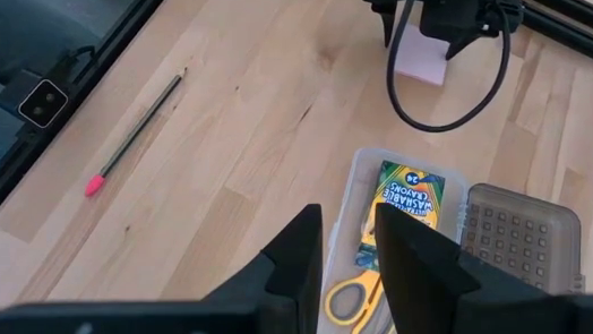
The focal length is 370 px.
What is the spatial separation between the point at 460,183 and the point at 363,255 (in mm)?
155

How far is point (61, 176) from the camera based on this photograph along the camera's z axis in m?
0.410

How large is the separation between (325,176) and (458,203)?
0.158 m

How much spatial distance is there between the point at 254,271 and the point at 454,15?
0.363 m

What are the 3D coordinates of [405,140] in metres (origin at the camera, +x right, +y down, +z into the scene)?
(0.137, -0.033, 0.452)

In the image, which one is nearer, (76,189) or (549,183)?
(76,189)

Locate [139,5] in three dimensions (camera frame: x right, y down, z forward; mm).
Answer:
(-202, -209, 477)

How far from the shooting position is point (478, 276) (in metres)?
0.063

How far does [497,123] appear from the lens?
0.469 m

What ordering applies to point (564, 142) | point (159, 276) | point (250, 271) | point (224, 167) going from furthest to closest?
point (564, 142) > point (224, 167) > point (159, 276) > point (250, 271)

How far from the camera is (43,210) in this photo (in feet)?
1.307

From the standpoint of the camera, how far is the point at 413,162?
445mm

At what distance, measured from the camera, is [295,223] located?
91 millimetres

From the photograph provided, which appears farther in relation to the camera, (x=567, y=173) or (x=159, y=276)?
(x=567, y=173)

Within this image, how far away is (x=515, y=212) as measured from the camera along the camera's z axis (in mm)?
432

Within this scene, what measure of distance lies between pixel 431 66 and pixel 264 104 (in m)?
0.234

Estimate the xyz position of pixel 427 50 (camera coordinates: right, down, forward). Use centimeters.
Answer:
(18.1, -16.1, 49.3)

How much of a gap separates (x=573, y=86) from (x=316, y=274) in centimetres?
58.7

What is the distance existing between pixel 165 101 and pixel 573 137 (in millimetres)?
533

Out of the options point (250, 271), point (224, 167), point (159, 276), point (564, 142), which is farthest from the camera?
point (564, 142)

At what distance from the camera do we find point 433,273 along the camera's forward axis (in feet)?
0.218

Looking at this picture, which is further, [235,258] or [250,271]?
[235,258]

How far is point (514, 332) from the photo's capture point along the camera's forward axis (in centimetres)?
4.4
